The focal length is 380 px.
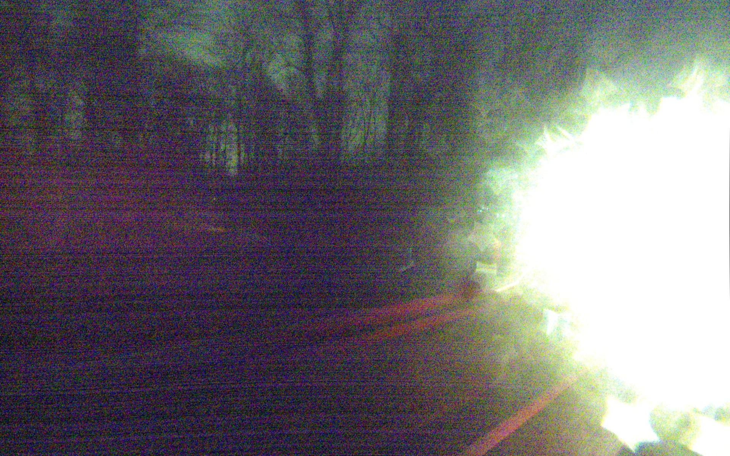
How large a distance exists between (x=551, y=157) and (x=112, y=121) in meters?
39.4

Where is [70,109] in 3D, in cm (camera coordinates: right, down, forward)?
(-564, -214, 735)

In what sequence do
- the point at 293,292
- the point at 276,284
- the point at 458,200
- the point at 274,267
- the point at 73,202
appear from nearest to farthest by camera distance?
the point at 73,202, the point at 458,200, the point at 293,292, the point at 276,284, the point at 274,267

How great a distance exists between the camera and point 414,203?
10717 millimetres

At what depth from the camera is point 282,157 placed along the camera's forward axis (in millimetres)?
29489

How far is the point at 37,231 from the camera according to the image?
23.4 feet

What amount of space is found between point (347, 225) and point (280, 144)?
2168 cm

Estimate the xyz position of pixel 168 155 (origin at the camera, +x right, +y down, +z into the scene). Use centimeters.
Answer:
(-575, -197, 1129)

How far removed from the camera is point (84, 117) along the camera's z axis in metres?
7.54

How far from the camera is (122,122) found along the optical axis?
8583 millimetres

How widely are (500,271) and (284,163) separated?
17178 mm

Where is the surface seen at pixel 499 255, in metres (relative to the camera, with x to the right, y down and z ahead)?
(4.37, 0.97, 11.83)

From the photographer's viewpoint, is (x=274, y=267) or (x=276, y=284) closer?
(x=276, y=284)

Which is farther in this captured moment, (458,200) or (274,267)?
(274,267)

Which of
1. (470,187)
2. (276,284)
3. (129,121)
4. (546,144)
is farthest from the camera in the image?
(546,144)

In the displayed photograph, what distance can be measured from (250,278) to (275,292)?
192 inches

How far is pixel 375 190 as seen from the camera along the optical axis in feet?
28.3

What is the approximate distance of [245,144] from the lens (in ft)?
116

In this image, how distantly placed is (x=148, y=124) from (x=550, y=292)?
10.5 m

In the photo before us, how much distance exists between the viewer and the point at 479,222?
11.3 m

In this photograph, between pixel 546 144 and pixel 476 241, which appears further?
pixel 546 144

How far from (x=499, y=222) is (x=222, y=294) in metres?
10.3

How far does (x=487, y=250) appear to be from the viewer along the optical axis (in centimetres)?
1093
